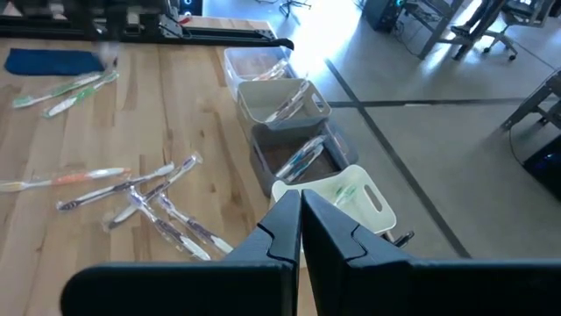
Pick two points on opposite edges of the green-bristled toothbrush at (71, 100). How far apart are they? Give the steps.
Physical size ≈ 18.3 cm
Edges: (44, 116), (117, 74)
Apparent size = √((117 − 44)² + (116 − 74)²) = 84 px
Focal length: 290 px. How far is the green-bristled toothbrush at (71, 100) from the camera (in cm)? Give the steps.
Distance from the camera = focal length × physical size / apparent size = 290 × 18.3 / 84 = 63.2 cm
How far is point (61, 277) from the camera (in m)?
0.39
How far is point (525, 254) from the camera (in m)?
1.69
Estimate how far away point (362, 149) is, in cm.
198.6
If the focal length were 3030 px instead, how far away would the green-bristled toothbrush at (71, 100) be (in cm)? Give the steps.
Distance from the camera = focal length × physical size / apparent size = 3030 × 18.3 / 84 = 660.1 cm
